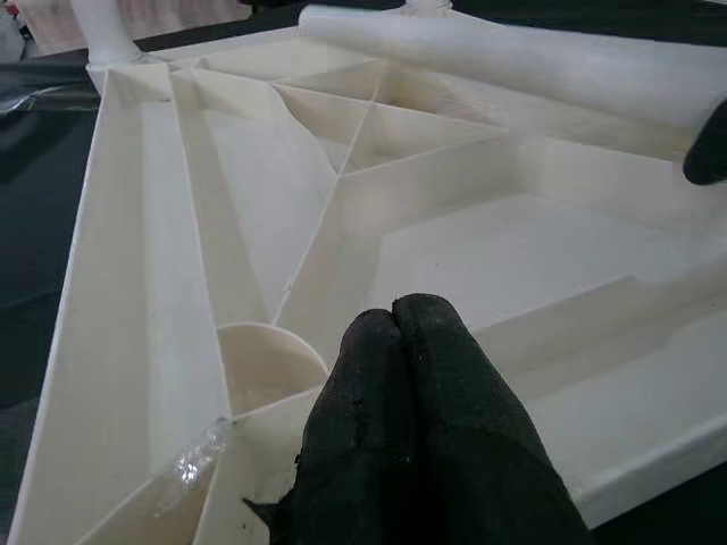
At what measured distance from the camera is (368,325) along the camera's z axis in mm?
83

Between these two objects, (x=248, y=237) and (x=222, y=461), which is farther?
(x=248, y=237)

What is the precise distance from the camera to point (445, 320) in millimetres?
81

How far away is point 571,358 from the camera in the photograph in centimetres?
13.7

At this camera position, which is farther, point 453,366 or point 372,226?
point 372,226

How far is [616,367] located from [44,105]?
18.30 inches

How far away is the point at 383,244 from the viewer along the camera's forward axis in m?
0.195

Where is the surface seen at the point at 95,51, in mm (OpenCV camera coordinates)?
(-217, -177, 368)

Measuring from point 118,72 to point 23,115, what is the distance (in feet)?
0.299

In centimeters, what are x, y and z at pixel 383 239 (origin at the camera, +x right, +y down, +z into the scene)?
(0.7, -1.4, 19.7)

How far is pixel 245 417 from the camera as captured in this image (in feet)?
0.326

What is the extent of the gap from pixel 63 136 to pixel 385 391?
38.2 cm

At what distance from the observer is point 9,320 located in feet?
0.607

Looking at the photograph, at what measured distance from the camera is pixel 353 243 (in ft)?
0.642

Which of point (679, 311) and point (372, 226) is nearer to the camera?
point (679, 311)

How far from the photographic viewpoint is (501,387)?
0.066 metres

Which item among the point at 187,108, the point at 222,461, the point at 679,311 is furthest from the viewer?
the point at 187,108

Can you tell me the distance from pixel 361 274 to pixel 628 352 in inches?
3.71

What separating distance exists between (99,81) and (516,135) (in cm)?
34.1

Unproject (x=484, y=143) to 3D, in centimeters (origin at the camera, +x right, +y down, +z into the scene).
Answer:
(5.5, -5.9, 21.4)

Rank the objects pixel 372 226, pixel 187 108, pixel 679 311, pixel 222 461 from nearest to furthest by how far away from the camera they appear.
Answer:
pixel 222 461, pixel 679 311, pixel 372 226, pixel 187 108

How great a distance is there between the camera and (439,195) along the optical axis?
0.695 ft

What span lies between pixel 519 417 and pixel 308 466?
0.029 meters
